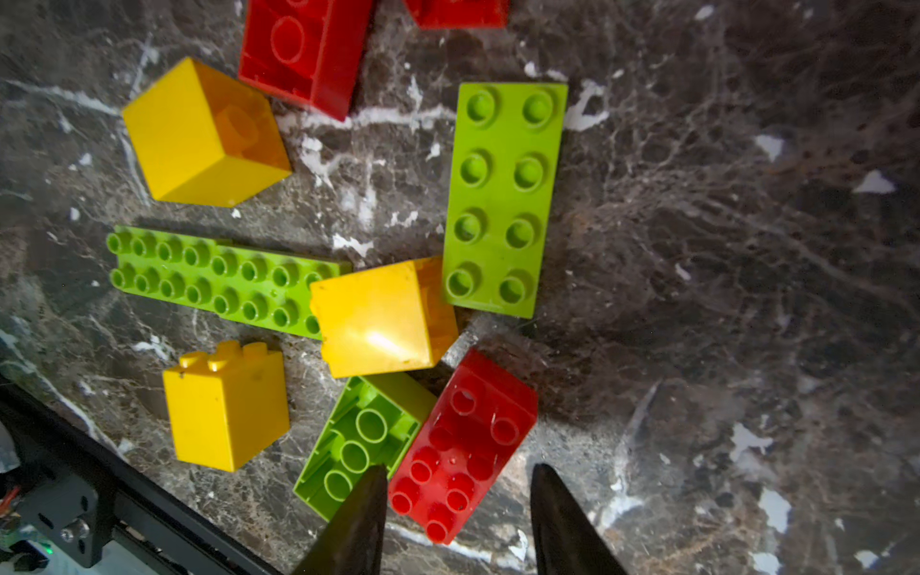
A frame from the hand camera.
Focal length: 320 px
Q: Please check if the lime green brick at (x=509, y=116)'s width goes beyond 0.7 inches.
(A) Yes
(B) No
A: A
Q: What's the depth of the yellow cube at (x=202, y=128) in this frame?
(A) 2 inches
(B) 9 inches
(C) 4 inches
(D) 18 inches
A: C
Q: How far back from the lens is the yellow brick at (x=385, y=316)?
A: 4 inches.
